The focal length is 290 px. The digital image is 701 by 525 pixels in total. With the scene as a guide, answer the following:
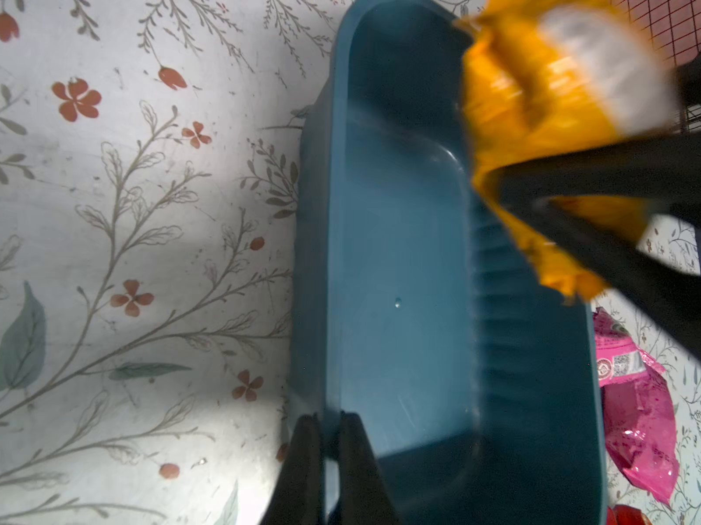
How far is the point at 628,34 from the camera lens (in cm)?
8.4

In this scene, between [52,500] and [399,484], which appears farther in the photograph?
[399,484]

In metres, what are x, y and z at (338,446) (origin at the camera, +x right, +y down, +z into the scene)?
(-0.004, 0.047, 0.080)

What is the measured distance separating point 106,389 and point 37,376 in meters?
0.02

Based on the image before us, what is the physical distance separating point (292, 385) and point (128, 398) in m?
0.07

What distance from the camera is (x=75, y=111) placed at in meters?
0.11

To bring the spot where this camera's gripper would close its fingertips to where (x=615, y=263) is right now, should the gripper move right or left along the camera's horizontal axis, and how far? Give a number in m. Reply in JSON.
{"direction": "right", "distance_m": 0.086}

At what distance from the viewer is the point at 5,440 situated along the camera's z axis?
0.09 m

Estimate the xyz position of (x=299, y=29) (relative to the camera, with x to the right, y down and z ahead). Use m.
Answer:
(-0.030, -0.126, 0.168)

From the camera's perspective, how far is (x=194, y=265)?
12.6cm

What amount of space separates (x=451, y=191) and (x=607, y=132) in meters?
0.13

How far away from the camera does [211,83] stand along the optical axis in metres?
0.14

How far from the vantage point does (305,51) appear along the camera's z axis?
0.17m

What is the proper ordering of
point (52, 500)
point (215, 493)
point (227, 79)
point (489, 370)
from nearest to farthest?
point (52, 500) → point (215, 493) → point (227, 79) → point (489, 370)

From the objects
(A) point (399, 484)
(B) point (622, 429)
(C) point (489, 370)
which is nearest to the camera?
(A) point (399, 484)

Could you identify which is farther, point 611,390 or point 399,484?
point 611,390

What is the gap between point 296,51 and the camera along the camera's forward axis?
0.544 ft

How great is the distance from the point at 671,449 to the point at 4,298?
0.45 m

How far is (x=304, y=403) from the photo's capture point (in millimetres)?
114

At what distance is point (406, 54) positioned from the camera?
147mm

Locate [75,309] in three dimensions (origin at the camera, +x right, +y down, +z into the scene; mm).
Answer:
(-104, 17, 102)

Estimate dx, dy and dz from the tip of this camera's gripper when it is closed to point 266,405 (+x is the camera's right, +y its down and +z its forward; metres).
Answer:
(-0.032, 0.014, 0.042)

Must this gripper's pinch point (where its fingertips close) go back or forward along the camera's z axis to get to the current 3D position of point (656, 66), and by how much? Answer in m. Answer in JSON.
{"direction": "back", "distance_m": 0.018}

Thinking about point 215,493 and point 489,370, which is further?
point 489,370

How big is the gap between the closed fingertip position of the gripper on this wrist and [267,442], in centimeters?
5.9

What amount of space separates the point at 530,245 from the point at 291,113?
5.11 inches

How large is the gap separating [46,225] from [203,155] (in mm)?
65
